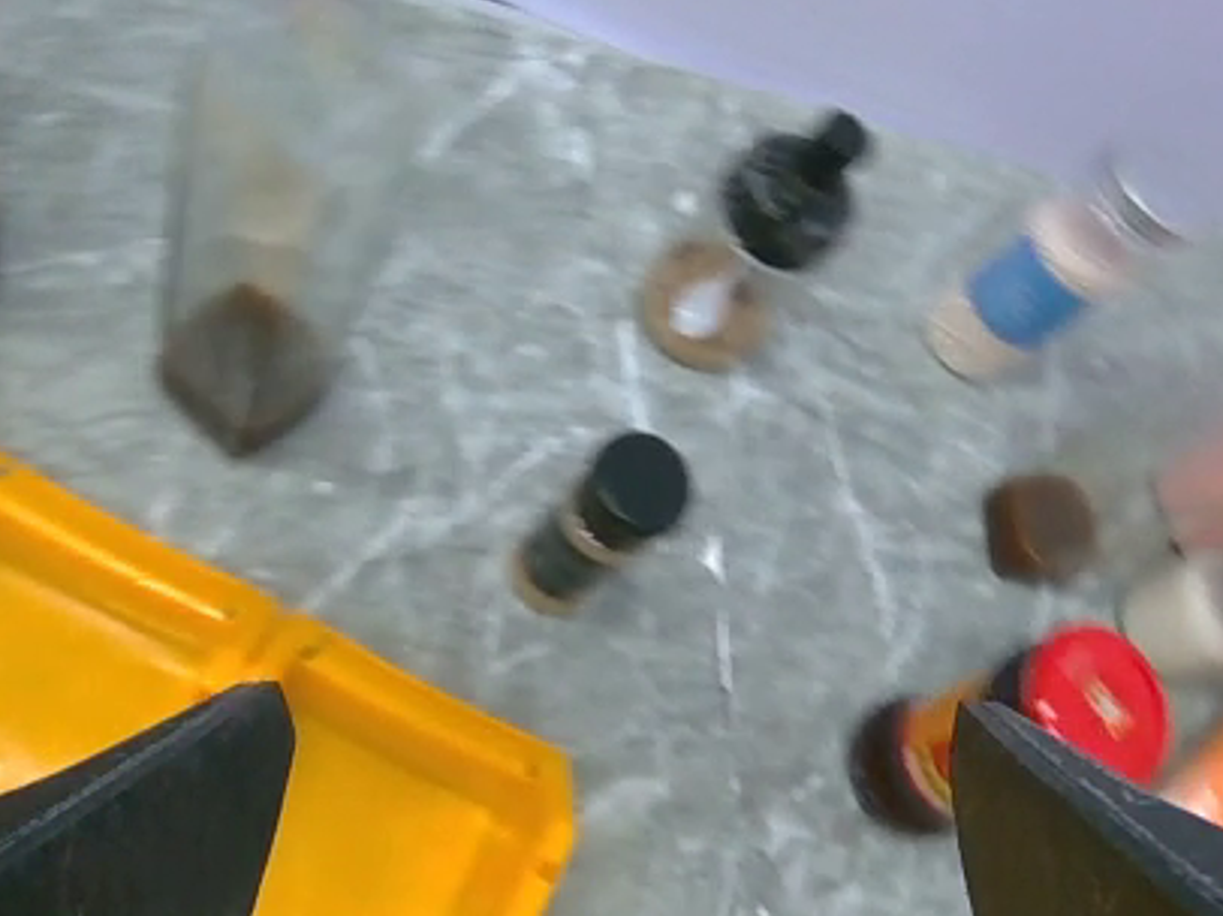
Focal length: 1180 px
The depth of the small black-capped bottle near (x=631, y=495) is 0.421 metres.
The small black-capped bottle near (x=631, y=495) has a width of 0.032 metres.
